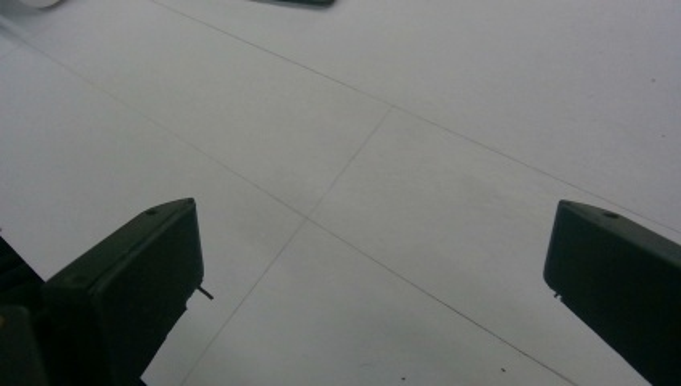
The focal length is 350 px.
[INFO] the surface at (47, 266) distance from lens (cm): 19.8
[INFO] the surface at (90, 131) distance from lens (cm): 24.2
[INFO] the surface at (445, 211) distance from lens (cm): 18.9
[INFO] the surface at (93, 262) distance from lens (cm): 6.1
